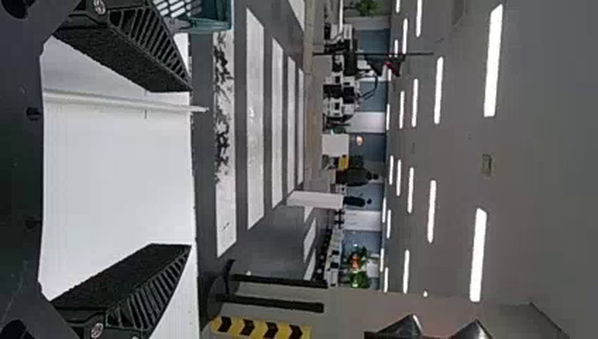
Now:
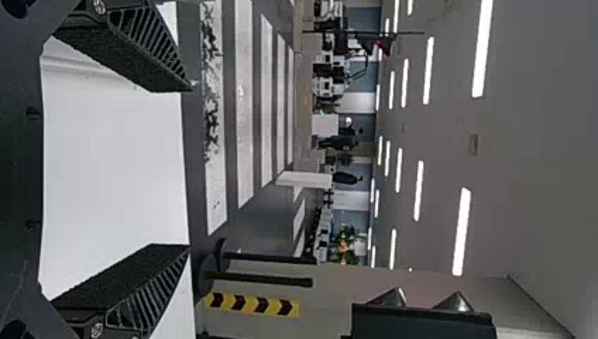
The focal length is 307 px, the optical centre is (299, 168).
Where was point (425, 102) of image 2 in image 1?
[436, 121]
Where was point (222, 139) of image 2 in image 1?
[232, 160]
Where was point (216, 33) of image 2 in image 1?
[228, 57]
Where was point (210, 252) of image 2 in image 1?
[219, 274]
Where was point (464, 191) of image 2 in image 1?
[479, 212]
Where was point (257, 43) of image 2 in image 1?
[268, 65]
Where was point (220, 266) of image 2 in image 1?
[229, 288]
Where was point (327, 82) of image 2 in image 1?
[338, 102]
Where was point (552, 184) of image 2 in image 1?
[572, 206]
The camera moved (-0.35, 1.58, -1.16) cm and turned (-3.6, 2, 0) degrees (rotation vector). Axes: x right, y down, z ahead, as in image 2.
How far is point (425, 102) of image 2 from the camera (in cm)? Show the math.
Match in image 1: (436, 121)
Lens distortion: small
With the camera's turn undone = (436, 121) rotated by (3.6, -2, 0) degrees = (425, 102)
Disparity in x = 425 - 425 = 0 px, too small to triangulate
Depth ≈ 616.0 cm
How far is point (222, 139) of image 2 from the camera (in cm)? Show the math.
Match in image 1: (232, 160)
Lens distortion: small
With the camera's turn undone = (232, 160) rotated by (3.6, -2, 0) degrees = (220, 140)
Disparity in x = 220 - 222 = -2 px, too small to triangulate
Depth ≈ 276.5 cm
